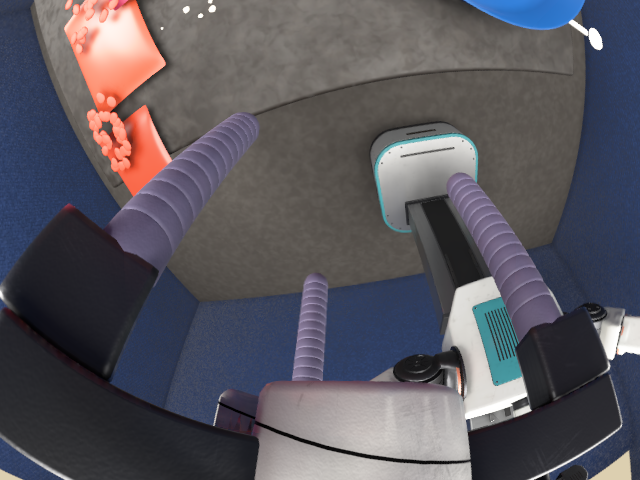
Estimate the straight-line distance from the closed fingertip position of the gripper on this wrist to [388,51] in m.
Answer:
0.420

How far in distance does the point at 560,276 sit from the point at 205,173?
90.74 inches

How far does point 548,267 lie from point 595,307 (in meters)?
1.591

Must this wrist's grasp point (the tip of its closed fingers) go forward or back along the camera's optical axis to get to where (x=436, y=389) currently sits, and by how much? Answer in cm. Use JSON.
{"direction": "back", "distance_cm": 10.0}

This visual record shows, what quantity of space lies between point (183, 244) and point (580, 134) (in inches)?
119.78

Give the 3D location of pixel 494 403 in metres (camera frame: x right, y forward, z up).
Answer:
(0.325, 0.314, -0.304)

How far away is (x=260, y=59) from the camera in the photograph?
0.388 m

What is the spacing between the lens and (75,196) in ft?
3.720

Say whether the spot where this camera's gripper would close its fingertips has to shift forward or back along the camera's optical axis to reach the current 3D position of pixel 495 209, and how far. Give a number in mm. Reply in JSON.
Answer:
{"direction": "back", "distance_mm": 51}

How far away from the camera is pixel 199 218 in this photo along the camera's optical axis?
1.592 metres

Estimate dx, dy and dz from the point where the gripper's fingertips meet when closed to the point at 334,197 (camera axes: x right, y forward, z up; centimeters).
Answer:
(7.2, 129.6, 22.5)

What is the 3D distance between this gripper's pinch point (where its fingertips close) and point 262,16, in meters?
0.455

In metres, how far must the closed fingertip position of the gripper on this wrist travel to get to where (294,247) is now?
1.596

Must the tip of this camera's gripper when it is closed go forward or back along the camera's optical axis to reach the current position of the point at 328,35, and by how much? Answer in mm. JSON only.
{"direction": "forward", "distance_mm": 215}

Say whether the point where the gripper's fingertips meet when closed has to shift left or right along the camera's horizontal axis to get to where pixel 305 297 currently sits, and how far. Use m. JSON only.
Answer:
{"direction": "left", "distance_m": 0.022}

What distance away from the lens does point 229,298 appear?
7.300 ft

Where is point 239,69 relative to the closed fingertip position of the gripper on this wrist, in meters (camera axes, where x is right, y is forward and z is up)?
(-0.173, 0.262, 0.319)

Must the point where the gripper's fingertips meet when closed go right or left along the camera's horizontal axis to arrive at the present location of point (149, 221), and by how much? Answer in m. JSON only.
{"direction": "left", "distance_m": 0.047}

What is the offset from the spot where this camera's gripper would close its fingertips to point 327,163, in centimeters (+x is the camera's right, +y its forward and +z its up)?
(2.7, 115.4, 38.7)

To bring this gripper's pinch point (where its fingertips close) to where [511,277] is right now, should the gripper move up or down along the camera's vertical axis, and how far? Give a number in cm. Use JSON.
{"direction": "down", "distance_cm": 3.4}
